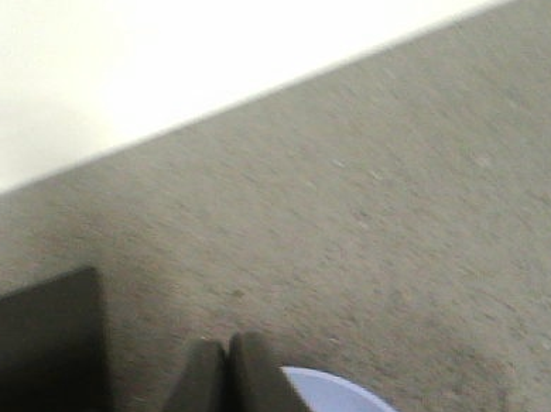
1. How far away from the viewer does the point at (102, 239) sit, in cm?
49.4 centimeters
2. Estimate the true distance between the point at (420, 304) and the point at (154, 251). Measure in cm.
18.3 centimeters
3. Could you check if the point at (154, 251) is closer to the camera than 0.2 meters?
no
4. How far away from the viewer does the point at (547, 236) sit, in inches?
16.6 inches
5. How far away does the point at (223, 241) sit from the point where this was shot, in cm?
46.9 centimeters
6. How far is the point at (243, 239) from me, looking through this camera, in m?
0.467 meters
